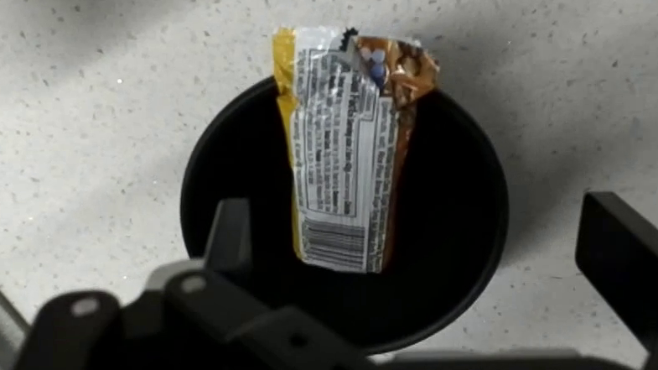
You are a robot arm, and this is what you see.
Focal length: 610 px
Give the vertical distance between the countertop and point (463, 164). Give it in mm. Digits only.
59

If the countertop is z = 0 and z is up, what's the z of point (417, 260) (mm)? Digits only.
52

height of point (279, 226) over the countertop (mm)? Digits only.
56

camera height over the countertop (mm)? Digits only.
263

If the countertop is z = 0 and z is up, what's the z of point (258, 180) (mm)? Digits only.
58

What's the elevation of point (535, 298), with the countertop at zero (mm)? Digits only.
0

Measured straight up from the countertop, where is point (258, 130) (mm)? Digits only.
59

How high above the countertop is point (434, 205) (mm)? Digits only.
52

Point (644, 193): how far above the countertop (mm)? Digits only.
0

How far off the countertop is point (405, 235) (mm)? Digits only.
48

